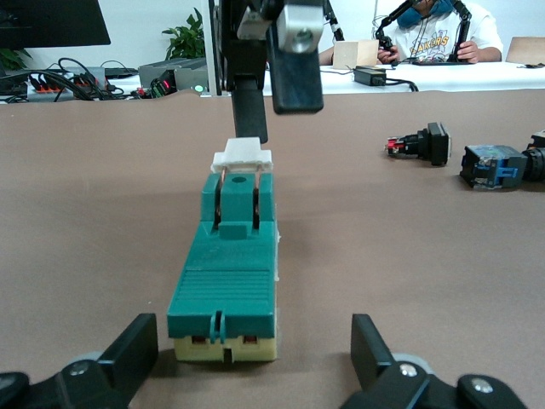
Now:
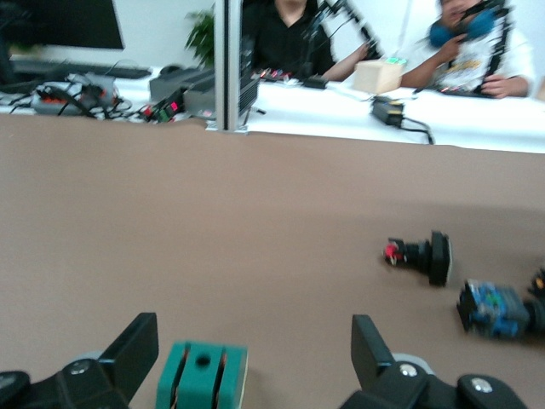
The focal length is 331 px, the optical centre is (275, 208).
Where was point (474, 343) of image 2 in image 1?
[481, 193]
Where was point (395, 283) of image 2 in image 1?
[400, 167]
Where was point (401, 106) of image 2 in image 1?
[382, 70]
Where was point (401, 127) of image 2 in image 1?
[385, 85]
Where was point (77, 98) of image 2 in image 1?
[70, 81]
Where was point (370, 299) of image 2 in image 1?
[379, 177]
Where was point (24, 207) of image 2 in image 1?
[37, 154]
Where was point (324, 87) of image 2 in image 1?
hidden
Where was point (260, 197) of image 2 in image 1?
hidden
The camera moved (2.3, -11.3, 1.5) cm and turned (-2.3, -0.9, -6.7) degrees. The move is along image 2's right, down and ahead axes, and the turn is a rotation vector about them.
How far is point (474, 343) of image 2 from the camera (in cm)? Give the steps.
Match in image 1: (481, 193)
Lens distortion: small
With the camera's turn undone = (481, 193) rotated by (2.3, 0.9, 6.7) degrees = (490, 204)
Parallax in y = 204 - 343 = -139 px
Pixels from centre = 204 - 208 = -4 px
Depth = (focal length * move down - pixels from centre * move ahead) / parallax = (331 * (-11.3) - (-4) * 1.5) / (-139) = (-3740.3 - (-6)) / (-139) = -3734.3 / (-139) = 26.9 cm
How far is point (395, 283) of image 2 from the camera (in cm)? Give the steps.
Match in image 1: (400, 167)
Lens distortion: small
With the camera's turn undone = (400, 167) rotated by (2.3, 0.9, 6.7) degrees = (411, 169)
Parallax in y = 169 - 283 = -114 px
Pixels from centre = 169 - 208 = -39 px
Depth = (focal length * move down - pixels from centre * move ahead) / parallax = (331 * (-11.3) - (-39) * 1.5) / (-114) = (-3740.3 - (-58.5)) / (-114) = -3681.8 / (-114) = 32.3 cm
